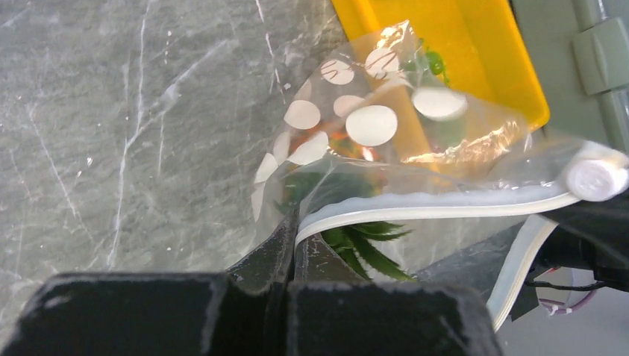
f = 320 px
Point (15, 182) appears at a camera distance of 25.5 cm.
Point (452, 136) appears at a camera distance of 16.0 cm.
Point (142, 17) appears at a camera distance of 30.8 cm.
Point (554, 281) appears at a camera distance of 50.5 cm.
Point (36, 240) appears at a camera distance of 25.6 cm.
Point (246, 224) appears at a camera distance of 32.6 cm.
